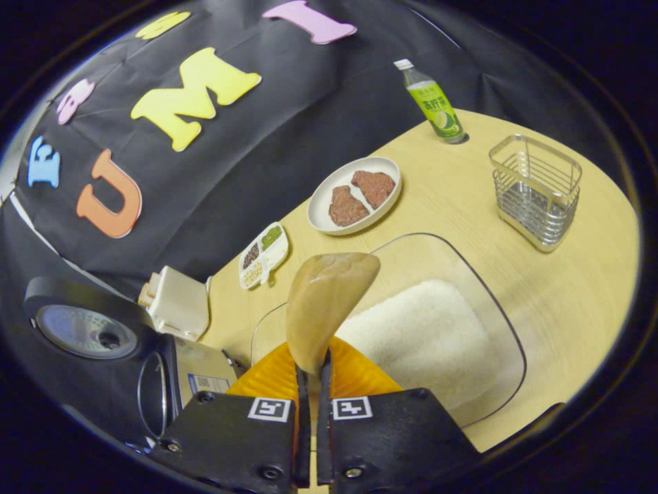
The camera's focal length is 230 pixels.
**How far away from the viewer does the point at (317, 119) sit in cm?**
About 53.8 centimeters from the camera.

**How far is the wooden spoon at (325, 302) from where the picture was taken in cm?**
8.6 centimeters, roughly.

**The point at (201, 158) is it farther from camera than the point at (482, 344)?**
yes

